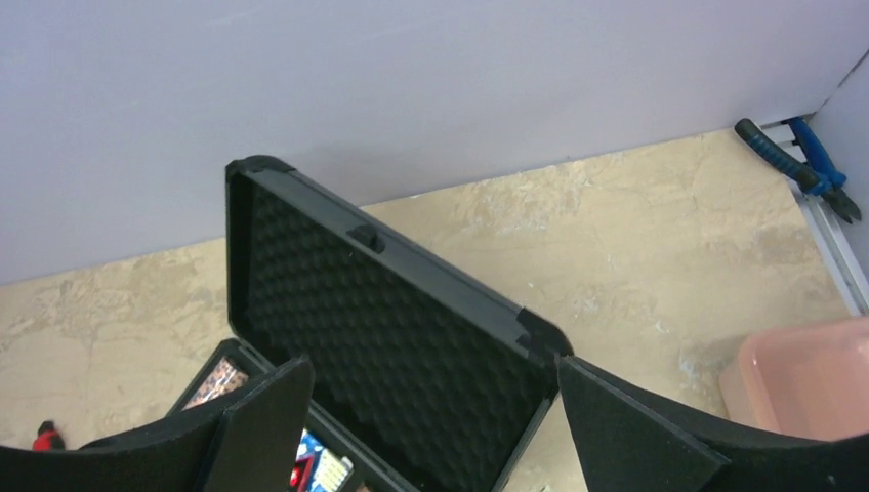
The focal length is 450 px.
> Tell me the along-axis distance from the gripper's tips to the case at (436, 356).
4.8 inches
